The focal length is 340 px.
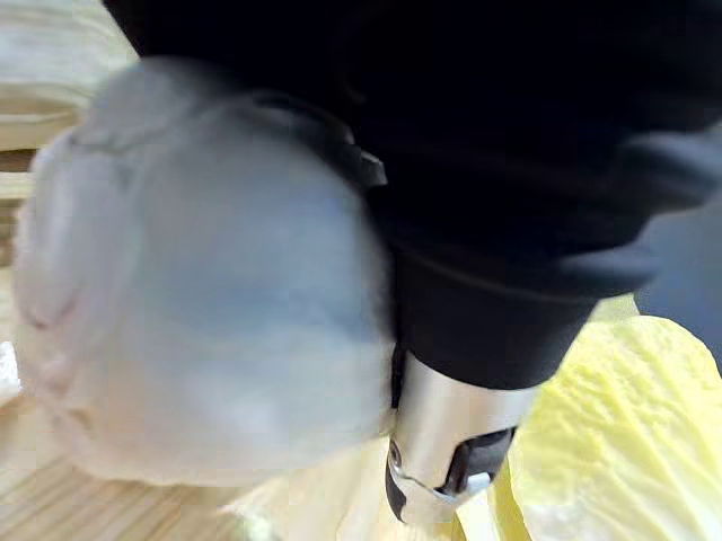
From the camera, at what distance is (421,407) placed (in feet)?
0.25

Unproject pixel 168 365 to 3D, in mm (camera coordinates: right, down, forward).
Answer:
(-45, 19, 78)

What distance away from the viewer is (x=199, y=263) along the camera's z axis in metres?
0.07

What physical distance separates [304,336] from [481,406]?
0.04 metres

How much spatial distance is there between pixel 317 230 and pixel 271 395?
0.04 m

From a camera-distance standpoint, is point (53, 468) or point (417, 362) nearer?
point (417, 362)

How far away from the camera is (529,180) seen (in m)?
0.05

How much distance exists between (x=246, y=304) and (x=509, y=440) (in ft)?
0.22

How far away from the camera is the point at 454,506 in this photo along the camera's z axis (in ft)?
0.27

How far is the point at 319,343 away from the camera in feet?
0.26

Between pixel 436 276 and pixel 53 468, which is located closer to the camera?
pixel 436 276

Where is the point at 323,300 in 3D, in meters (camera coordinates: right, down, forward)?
(-0.010, 0.004, 0.076)

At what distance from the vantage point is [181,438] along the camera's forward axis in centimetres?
8.4

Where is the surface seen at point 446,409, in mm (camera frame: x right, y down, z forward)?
(16, 27, 72)

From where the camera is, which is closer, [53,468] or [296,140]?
[296,140]

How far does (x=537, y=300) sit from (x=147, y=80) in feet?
0.30

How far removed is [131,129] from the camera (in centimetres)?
7.3

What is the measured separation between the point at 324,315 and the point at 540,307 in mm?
44

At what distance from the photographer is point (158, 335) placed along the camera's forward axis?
75 millimetres

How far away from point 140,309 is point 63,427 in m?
0.04

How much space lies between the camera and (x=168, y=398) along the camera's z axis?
0.08m
